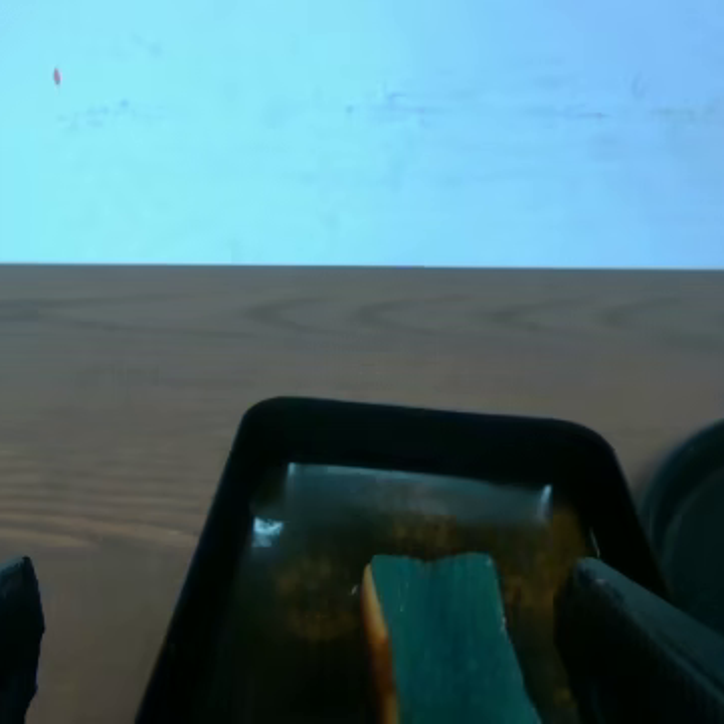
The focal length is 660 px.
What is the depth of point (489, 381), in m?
0.446
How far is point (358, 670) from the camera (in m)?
0.260
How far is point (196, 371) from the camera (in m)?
0.454
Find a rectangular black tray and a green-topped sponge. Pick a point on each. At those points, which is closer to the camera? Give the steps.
Rectangular black tray: pixel (356, 481), depth ≈ 35.6 cm
Green-topped sponge: pixel (445, 664), depth ≈ 23.1 cm
Comparison: 23.1 < 35.6
Closer: green-topped sponge
